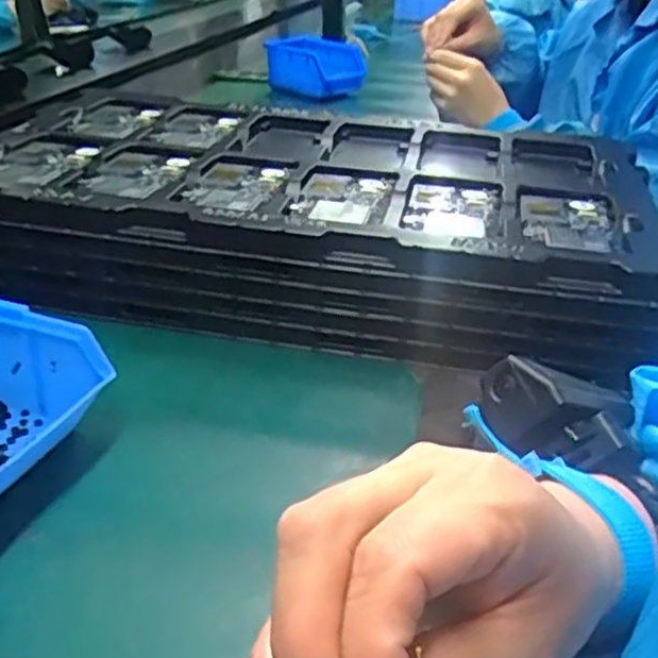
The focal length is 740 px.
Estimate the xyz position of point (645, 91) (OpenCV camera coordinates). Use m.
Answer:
(0.310, -0.232, 0.740)

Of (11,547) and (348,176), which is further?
(348,176)

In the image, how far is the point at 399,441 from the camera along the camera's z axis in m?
0.439

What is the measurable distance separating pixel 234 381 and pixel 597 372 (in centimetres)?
23.6

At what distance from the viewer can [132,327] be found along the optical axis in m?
0.526

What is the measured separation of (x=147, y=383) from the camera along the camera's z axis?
461 millimetres

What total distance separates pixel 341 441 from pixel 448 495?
0.271m

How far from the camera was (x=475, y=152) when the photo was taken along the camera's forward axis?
69.9 cm

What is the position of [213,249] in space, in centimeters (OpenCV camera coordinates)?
(-7.7, -5.3, 49.1)

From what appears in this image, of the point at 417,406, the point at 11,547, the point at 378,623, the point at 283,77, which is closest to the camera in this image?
the point at 378,623

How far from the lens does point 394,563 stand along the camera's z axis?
0.149 metres

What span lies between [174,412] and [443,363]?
17.9 cm

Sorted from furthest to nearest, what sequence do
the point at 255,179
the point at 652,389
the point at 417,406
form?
the point at 255,179
the point at 417,406
the point at 652,389

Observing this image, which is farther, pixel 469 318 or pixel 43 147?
pixel 43 147

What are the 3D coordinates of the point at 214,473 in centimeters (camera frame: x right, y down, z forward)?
(-6.3, 7.9, 40.3)

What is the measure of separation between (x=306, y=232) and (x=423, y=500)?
0.340 meters

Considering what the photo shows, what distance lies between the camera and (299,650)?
14.4 centimetres

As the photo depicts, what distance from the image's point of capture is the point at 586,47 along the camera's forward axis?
91.0 centimetres

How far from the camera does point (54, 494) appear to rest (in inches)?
14.68

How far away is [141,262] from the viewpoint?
50.8 centimetres

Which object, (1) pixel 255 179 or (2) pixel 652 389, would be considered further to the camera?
(1) pixel 255 179

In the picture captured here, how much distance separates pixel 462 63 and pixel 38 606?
710 mm

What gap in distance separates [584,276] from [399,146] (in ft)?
0.952
